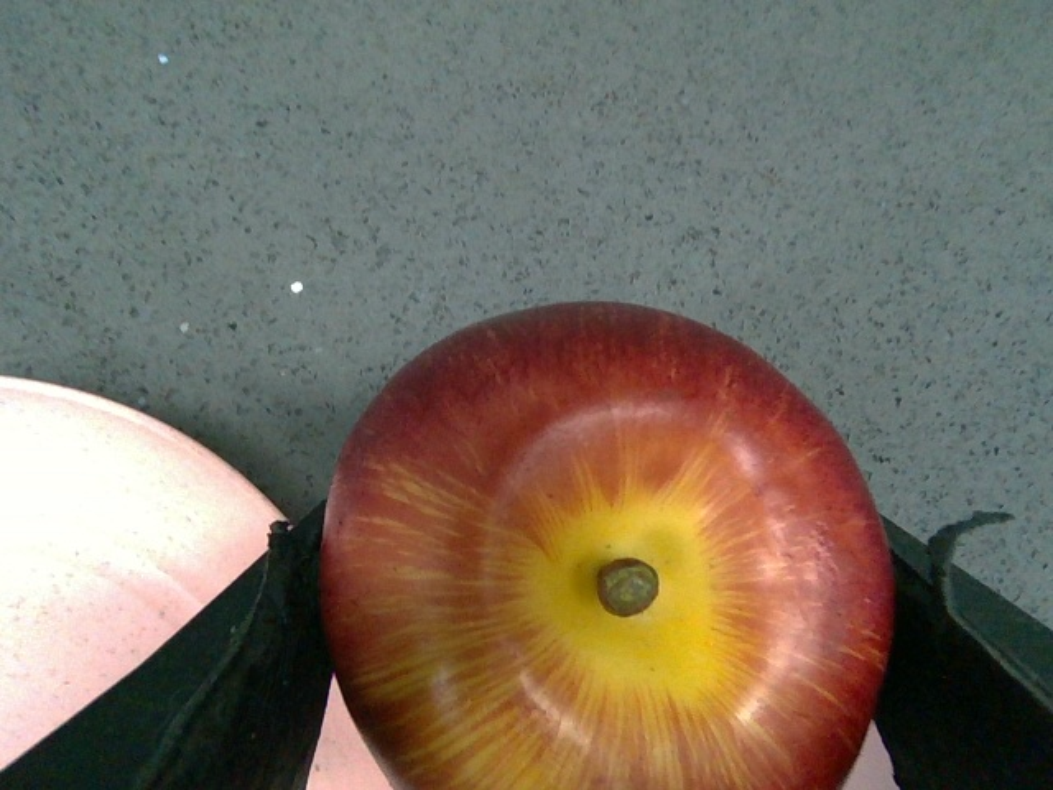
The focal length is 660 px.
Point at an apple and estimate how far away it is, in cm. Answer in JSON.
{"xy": [609, 568], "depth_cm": 7.0}
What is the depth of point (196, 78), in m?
0.232
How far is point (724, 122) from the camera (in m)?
0.254
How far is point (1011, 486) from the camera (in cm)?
21.5
